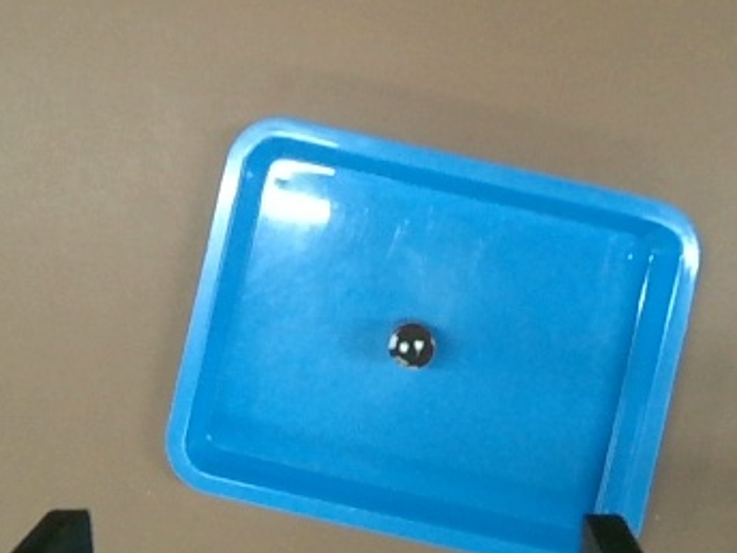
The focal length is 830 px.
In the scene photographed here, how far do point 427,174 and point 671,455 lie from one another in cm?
27.1

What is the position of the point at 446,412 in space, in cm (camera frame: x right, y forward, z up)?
(5.7, 60.4, -9.8)

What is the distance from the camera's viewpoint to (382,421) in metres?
0.605

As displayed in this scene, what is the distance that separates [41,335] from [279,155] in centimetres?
21.8

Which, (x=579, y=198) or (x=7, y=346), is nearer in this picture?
(x=579, y=198)

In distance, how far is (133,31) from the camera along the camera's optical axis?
0.602 m

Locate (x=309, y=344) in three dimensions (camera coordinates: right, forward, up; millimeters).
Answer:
(-42, 604, -48)

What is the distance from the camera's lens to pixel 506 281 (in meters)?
0.599

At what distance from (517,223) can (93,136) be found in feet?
1.032

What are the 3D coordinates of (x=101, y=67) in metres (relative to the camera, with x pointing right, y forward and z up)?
(-0.194, 0.603, 0.152)

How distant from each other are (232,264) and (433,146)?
6.59 inches

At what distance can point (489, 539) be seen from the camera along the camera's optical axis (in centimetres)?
57.9

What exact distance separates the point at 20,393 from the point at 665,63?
52.8 centimetres

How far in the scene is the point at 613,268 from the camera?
597 millimetres

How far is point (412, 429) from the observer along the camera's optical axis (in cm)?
60.5

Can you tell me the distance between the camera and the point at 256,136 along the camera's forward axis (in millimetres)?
575

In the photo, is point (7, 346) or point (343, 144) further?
point (7, 346)

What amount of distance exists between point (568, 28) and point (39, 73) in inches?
15.24

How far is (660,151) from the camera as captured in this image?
597 mm

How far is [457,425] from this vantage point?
60.4 centimetres

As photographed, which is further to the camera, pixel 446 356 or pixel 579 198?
pixel 446 356
